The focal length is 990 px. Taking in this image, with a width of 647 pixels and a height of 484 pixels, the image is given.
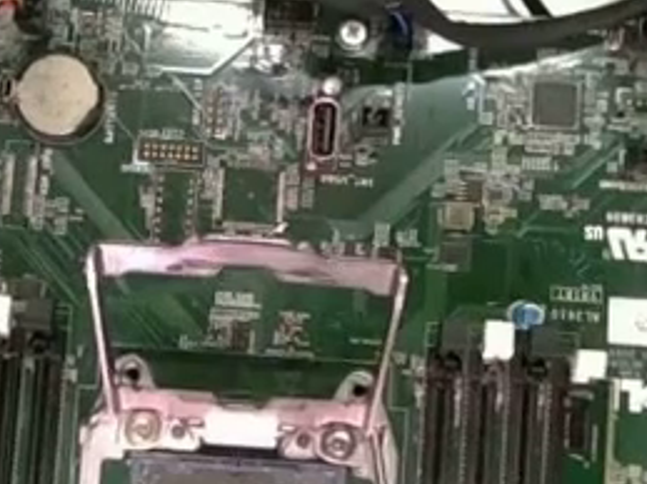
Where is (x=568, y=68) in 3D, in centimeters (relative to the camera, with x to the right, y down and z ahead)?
(6.1, -4.4, 25.3)

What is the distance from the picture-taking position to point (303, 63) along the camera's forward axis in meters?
0.249

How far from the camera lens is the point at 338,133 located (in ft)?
0.776

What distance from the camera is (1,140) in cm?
24.3

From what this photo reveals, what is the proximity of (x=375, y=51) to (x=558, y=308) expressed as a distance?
7.8cm

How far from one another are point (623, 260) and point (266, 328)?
9.0cm

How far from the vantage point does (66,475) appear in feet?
0.766

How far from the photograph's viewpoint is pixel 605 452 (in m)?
0.212

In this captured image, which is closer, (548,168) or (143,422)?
(143,422)

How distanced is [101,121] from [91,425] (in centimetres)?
7.5

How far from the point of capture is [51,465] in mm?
233

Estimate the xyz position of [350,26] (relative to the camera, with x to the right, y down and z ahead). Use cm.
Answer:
(0.7, -5.4, 24.9)

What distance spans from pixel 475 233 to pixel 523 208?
1.3 centimetres

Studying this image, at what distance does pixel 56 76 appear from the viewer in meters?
0.240

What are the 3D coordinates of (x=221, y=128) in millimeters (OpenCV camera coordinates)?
(-26, -28, 246)

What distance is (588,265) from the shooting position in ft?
0.815

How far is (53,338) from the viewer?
23.3 centimetres

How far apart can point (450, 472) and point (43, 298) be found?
0.347 feet
